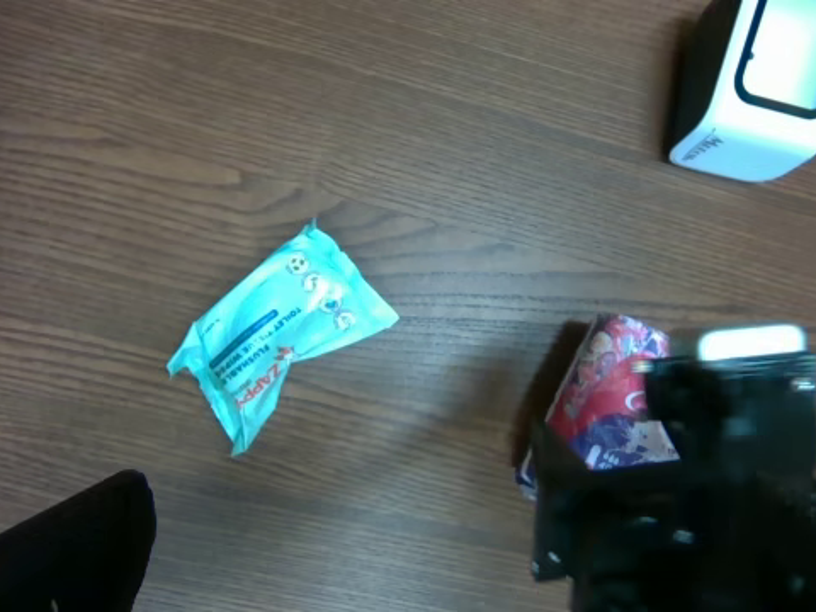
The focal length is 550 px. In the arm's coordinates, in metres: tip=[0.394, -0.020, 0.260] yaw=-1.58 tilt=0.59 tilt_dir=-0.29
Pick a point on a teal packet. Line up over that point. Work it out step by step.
Teal packet: at (303, 306)
Spot straight below the gripper: (353, 400)
Offset right in the image: about -0.033 m
Offset up in the image: about 0.057 m
Image right, in the arm's axes = (cos(yaw), sin(yaw)) = (cos(-1.58), sin(-1.58)) = (-0.009, -1.000)
Image up, in the arm's axes = (-sin(yaw), cos(yaw)) = (1.000, -0.009)
Move = offset right * image right + offset up * image up = -0.033 * (-0.009, -1.000) + 0.057 * (1.000, -0.009) = (0.057, 0.032) m
New position = tip + move = (0.394, -0.020) + (0.057, 0.032) = (0.451, 0.012) m
Distance to move = sqrt(0.057^2 + 0.032^2) = 0.065 m
Lined up to begin with (within 0.02 m)? 0.065 >= 0.02, so no
